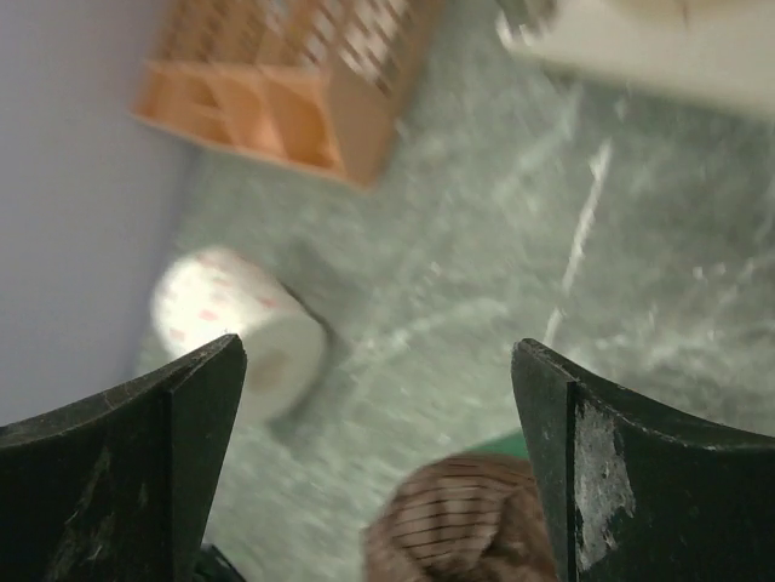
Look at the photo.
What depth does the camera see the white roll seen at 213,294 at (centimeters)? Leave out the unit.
37.8
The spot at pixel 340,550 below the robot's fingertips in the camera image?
yes
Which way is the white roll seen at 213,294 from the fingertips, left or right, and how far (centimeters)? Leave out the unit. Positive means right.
-14.3
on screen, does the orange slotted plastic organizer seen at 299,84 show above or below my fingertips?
above
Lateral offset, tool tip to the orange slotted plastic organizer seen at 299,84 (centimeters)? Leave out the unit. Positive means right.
-7.7
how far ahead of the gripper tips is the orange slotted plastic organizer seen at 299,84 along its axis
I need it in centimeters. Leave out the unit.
29.0
